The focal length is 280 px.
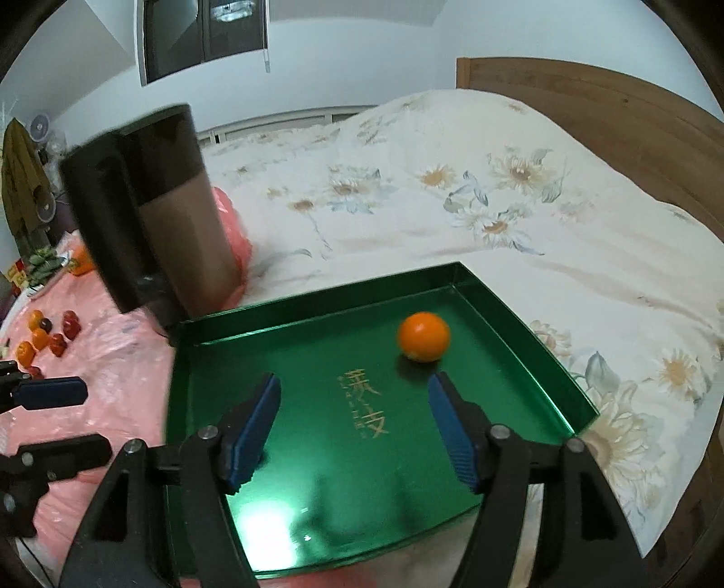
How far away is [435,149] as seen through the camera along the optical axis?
563mm

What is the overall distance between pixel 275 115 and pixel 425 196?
1652mm

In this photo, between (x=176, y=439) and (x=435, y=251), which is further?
(x=435, y=251)

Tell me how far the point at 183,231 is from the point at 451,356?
0.893 feet

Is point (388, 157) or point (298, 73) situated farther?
point (298, 73)

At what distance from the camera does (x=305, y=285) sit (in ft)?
1.007

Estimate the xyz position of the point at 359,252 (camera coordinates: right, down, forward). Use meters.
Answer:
(0.006, -0.065, 0.346)

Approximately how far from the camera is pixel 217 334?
0.807 ft

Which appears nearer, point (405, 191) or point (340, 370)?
point (340, 370)

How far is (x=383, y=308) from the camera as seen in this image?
280mm

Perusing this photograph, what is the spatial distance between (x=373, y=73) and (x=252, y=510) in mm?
2162

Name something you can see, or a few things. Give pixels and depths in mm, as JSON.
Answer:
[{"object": "shallow green metal tray", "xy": [499, 357], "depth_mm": 226}, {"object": "round orange citrus fruit", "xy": [424, 336], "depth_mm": 207}]

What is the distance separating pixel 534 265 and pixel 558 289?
5.2 centimetres

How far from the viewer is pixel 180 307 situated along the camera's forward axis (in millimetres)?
249

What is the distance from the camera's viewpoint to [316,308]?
267mm

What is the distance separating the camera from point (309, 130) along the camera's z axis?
1.092 meters

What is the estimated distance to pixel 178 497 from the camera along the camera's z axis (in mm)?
119

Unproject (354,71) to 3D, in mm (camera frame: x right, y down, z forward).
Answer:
(1, -1580, 1401)
